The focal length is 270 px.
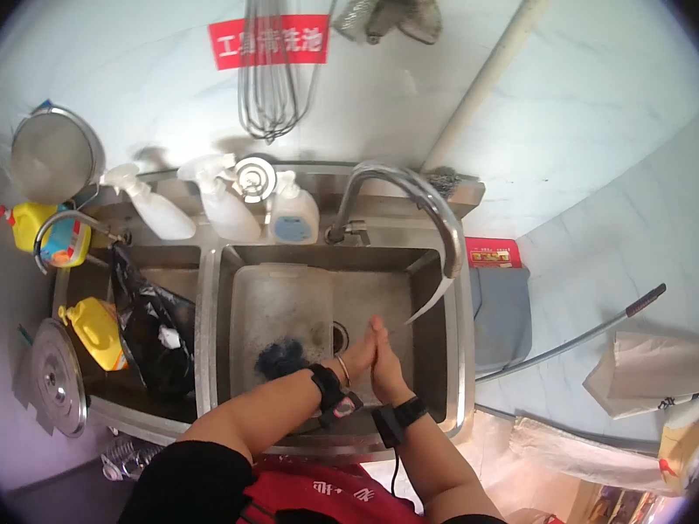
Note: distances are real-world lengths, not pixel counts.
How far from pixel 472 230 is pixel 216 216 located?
0.800m

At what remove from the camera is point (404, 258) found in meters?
0.767

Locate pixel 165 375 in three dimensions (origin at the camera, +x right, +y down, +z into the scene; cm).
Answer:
(-53.8, 32.8, 59.7)

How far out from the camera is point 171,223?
462 millimetres

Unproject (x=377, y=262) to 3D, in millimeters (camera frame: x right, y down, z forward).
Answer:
(80, 0, 752)

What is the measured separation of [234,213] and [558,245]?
0.996 metres

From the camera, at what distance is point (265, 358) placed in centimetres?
67.8

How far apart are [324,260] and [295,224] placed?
0.255 m

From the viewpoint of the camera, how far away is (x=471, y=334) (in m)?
0.559

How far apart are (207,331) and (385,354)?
36.3 centimetres

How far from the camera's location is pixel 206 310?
19.83 inches

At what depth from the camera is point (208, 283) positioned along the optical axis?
0.517m

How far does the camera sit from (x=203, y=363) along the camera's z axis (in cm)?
47.2

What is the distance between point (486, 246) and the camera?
3.175 feet

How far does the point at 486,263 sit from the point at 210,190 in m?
0.930

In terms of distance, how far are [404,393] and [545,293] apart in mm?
758

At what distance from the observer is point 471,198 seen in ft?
1.712

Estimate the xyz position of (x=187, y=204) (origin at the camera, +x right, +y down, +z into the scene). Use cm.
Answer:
(-37.3, -13.4, 52.7)
